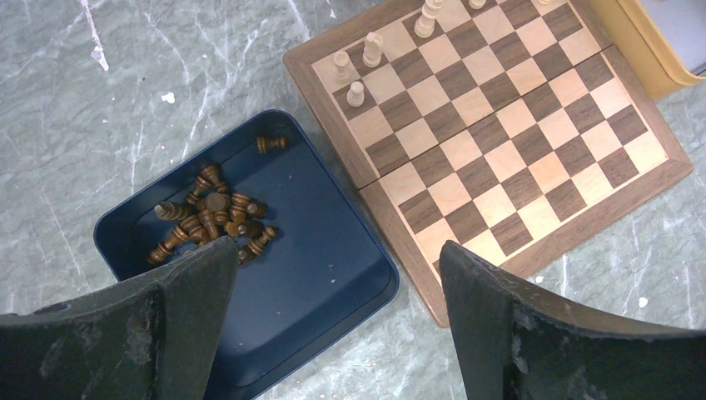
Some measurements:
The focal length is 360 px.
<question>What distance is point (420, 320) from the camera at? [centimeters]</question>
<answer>roughly 33.9 cm</answer>
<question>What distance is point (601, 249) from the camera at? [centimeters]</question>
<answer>roughly 35.3 cm</answer>
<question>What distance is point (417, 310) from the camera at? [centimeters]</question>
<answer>roughly 34.0 cm</answer>
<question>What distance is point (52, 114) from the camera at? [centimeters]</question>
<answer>roughly 33.9 cm</answer>
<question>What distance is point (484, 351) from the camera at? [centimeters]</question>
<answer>roughly 9.8 cm</answer>
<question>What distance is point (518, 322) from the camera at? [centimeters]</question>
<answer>roughly 7.8 cm</answer>
